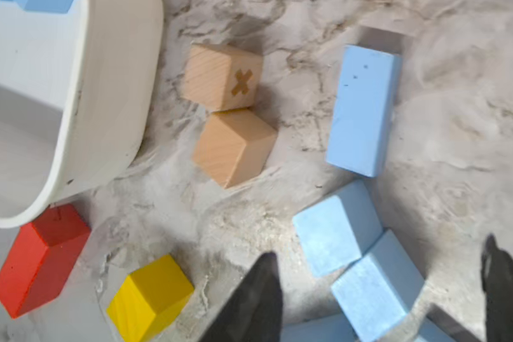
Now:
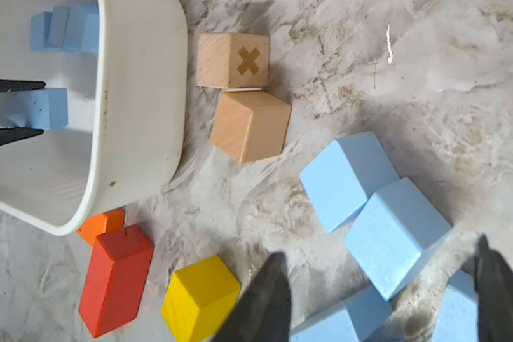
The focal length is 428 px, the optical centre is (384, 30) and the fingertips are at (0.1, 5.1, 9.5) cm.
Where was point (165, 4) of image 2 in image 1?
out of view
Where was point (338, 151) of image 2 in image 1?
[337, 205]
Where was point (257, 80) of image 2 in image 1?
[245, 100]
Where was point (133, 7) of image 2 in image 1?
out of view
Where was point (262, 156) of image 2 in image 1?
[244, 180]
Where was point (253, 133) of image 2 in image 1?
[242, 162]
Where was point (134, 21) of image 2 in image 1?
[116, 13]
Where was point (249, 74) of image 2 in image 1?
[240, 95]
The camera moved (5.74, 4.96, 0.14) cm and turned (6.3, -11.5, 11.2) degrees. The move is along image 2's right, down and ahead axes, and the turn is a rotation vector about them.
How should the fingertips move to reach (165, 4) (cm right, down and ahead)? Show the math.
In image 1: out of view, so can't triangulate
Depth: about 29.5 cm
Right of the camera = (x - centre x) * depth / focal length = (165 - 384) * 29.5 / 428 = -15.1 cm
Down from the camera = (y - centre y) * depth / focal length = (4 - 30) * 29.5 / 428 = -1.8 cm
From the fingertips = (right, down, depth) - fingertips = (-15.1, -1.8, 29.5) - (0.1, 5.1, 9.5) = (-15.2, -6.9, 20.0) cm
Would the fingertips close on that exact spot? no
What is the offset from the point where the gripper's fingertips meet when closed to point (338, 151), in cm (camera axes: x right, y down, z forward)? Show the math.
In image 1: (337, 205)
Lens distortion: small
With the camera's turn undone = (337, 205) rotated by (-6.3, 11.5, -11.2) degrees = (464, 262)
Disparity in x = 464 - 338 = 126 px
Pixels from centre = 464 - 384 = 80 px
Depth = (focal length * move right - pixels from centre * move ahead) / disparity = (428 * 5.74 - 80 * 0.14) / 126 = (2456.72 - 11.2) / 126 = 2445.52 / 126 = 19.4 cm
Right of the camera: about -2.1 cm
Down from the camera: about 5.1 cm
From the fingertips = (right, down, depth) - fingertips = (-2.1, 5.1, 19.4) - (0.1, 5.1, 9.5) = (-2.2, 0.0, 9.9) cm
Would the fingertips close on that exact spot? no
